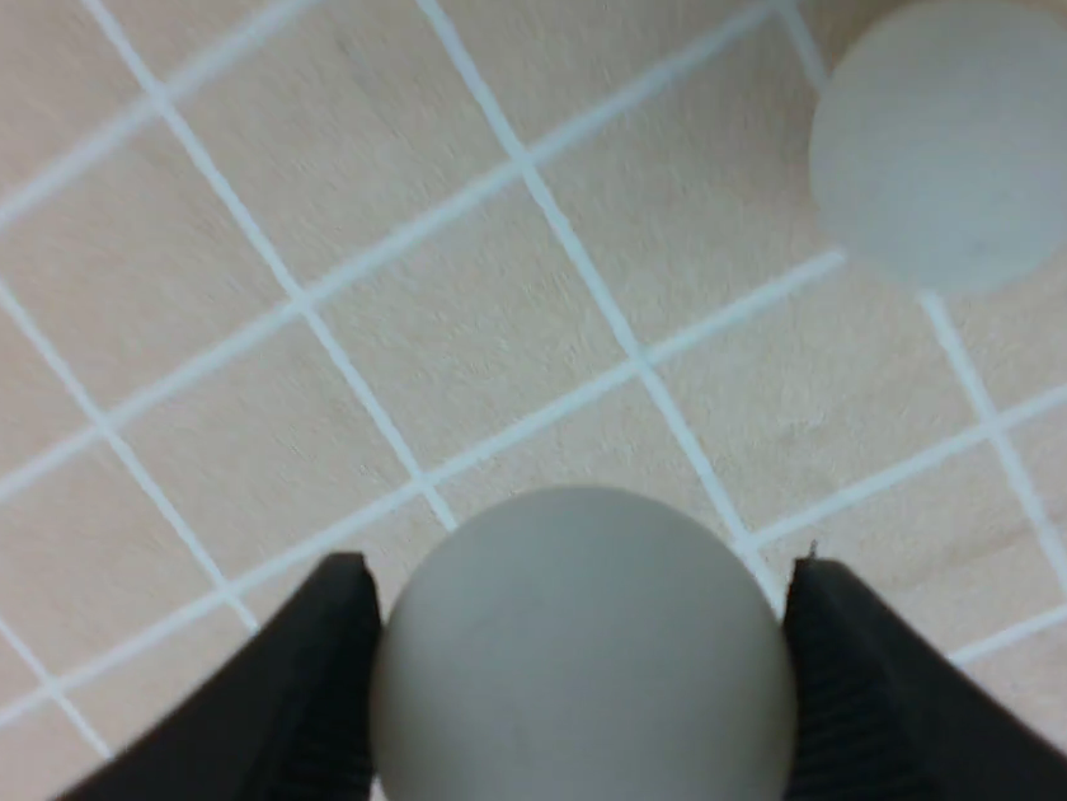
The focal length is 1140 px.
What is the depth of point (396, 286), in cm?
19.5
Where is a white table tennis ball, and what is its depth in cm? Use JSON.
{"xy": [583, 678], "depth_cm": 9.4}
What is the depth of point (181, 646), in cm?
22.8
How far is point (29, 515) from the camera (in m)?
0.221
